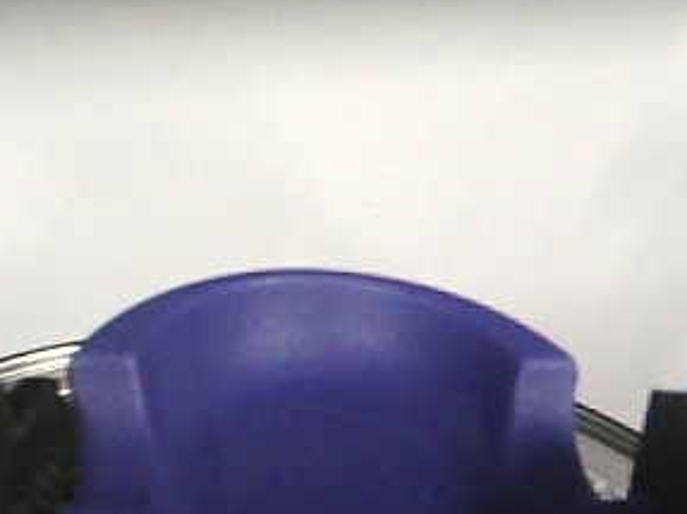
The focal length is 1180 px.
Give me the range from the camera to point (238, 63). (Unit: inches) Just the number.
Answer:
15.6
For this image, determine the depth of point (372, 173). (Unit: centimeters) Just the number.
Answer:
44.2
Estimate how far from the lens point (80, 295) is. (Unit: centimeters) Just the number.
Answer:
41.2
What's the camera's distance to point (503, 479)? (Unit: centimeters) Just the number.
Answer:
13.6
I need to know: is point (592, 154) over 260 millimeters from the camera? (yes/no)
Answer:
Yes
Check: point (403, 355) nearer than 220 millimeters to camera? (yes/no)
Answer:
Yes
